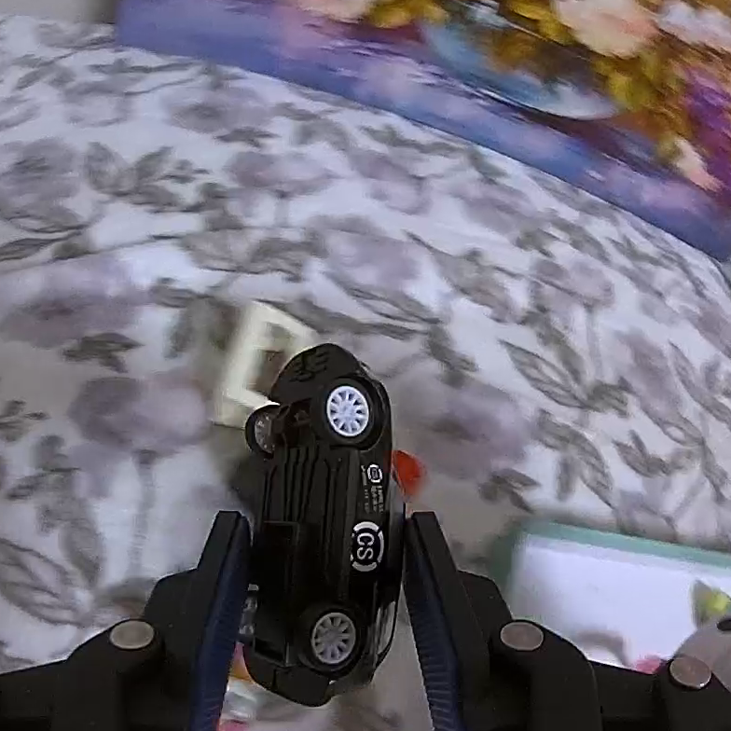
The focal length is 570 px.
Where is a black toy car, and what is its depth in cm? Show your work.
Location: (326, 537)
Edges: (255, 524), (402, 525)
Size in the image = sqrt((402 - 255)^2 + (525 - 524)^2) = 147 px
Real size: about 2.8 cm
Distance = focal length * real size / size in the image = 570 * 2.8 / 147 = 10.9 cm
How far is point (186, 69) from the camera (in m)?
0.375
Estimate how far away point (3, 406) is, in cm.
23.3
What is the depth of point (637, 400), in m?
0.329
